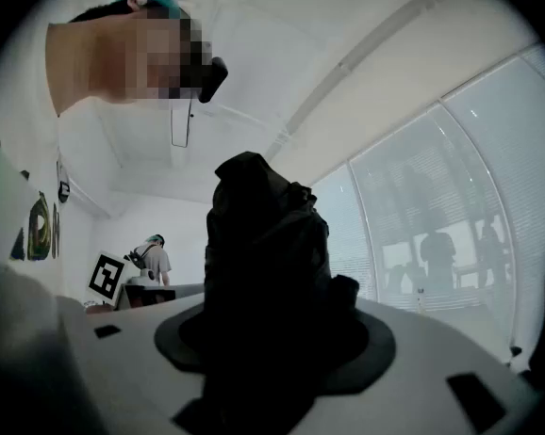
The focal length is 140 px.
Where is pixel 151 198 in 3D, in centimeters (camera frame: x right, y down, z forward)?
(-256.6, -42.1, 253.1)

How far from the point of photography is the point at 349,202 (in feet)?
4.615

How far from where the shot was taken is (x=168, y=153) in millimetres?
2383

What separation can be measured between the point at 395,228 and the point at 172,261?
3.179 metres

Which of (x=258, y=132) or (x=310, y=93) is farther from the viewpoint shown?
(x=258, y=132)

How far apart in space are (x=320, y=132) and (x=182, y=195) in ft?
9.502

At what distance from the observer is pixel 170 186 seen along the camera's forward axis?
278.1 centimetres

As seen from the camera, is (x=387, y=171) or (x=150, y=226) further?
(x=150, y=226)

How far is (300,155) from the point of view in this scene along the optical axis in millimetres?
2298

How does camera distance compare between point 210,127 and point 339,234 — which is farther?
point 210,127

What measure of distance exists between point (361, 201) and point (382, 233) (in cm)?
38.7

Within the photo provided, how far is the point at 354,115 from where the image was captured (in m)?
1.380

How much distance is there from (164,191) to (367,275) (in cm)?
374.9

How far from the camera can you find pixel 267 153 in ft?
9.807

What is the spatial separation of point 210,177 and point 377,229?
3348 millimetres

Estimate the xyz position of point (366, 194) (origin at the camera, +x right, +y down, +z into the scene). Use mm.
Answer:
(928, -237, 1239)

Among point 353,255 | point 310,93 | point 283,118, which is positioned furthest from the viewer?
point 283,118

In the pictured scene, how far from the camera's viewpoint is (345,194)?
146.3cm

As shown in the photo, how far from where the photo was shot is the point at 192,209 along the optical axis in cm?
273.0

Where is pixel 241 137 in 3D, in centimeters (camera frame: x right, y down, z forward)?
(-57.6, -146.4, 242.3)

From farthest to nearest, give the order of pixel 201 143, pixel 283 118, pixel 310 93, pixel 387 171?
pixel 201 143, pixel 283 118, pixel 310 93, pixel 387 171

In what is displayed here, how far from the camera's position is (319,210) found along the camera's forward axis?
1792 mm

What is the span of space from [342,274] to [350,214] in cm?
65.1
